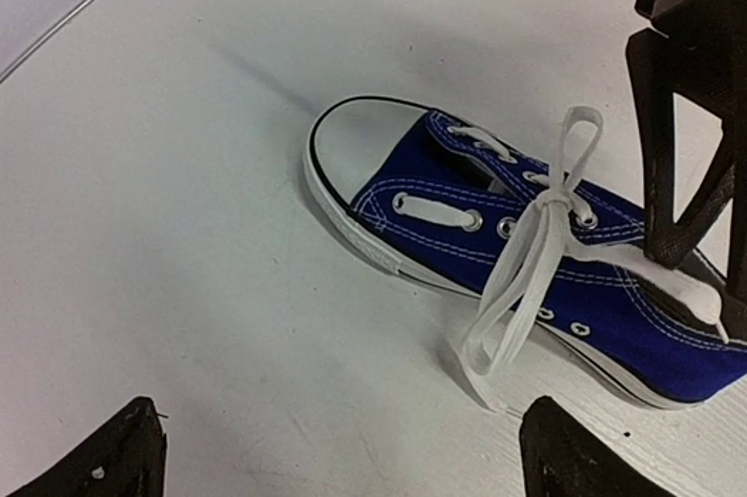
The lateral shift required before the jaws line up with the shoe at pixel (436,200) is 0.038 metres right.
The axial distance from the jaws to the shoe at pixel (436,200) is 0.122 metres.
